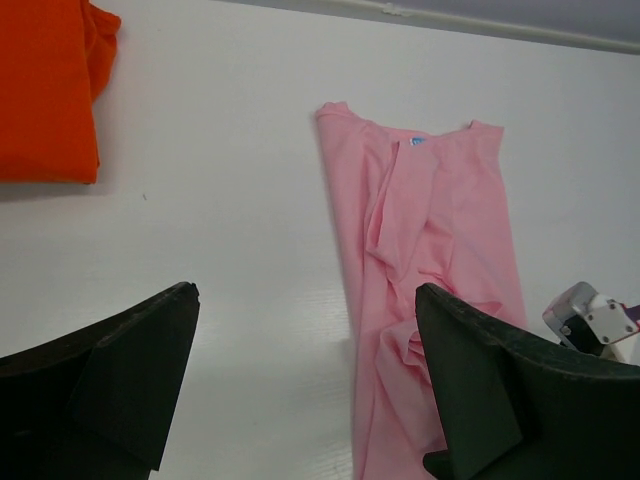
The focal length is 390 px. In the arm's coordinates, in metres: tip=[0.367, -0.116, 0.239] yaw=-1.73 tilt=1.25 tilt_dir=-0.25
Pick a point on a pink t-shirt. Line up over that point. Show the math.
Pink t-shirt: at (418, 199)
Where the gripper would land: (248, 345)
Offset right in the image ≈ 0.172 m
Offset up in the image ≈ 0.158 m
Image right, in the arm's axes = (cos(yaw), sin(yaw)) = (cos(-1.73), sin(-1.73)) = (-0.159, -0.987)
Image up, in the arm's axes = (-sin(yaw), cos(yaw)) = (0.987, -0.159)
Move = offset right × image right + offset up × image up = 0.172 × (-0.159, -0.987) + 0.158 × (0.987, -0.159) = (0.129, -0.195) m
New position = tip + move = (0.367, -0.116) + (0.129, -0.195) = (0.496, -0.311) m
Length of the move = √(0.129² + (-0.195)²) = 0.234 m
Lined up before the move (within 0.02 m)? 0.234 ≥ 0.02, so no
